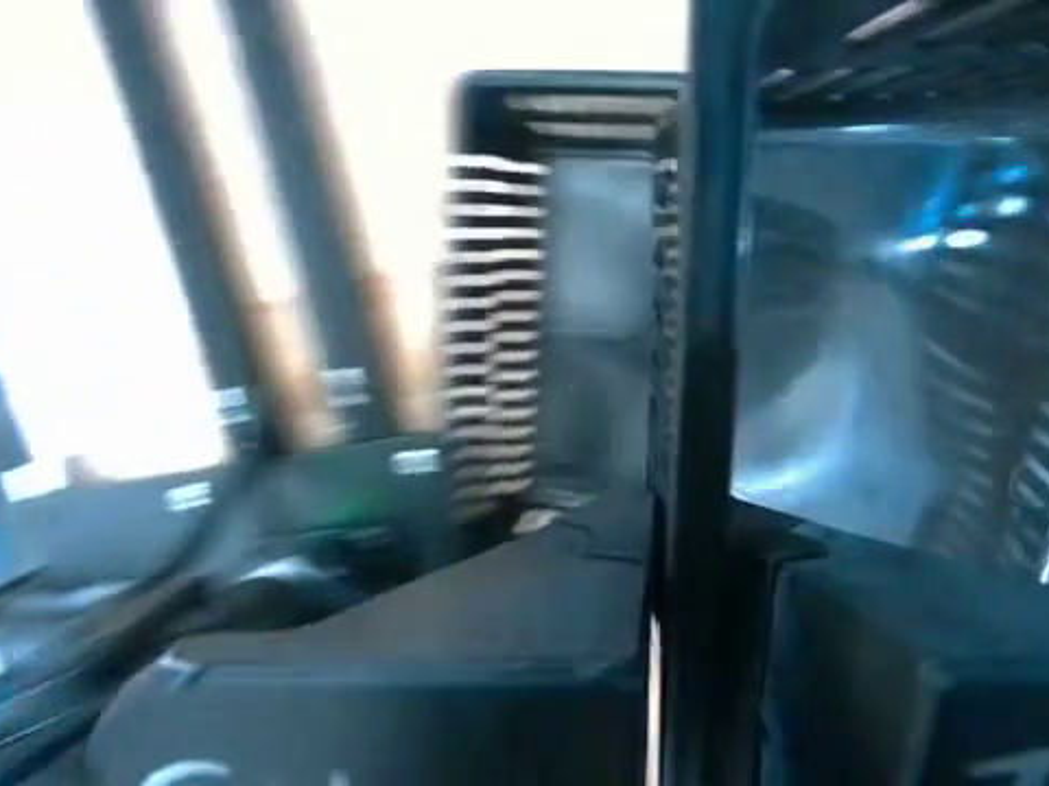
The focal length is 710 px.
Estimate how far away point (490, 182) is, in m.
0.240
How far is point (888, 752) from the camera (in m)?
0.041
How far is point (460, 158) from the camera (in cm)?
23.6
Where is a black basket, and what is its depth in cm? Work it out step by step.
Position in the image: (551, 280)
Endpoints: (531, 504), (569, 74)
Size in the image = sqrt((569 - 531)^2 + (504 - 74)^2) = 432 px
Real size ≈ 15.1 cm
Depth = focal length * real size / size in the image = 710 * 15.1 / 432 = 24.8 cm
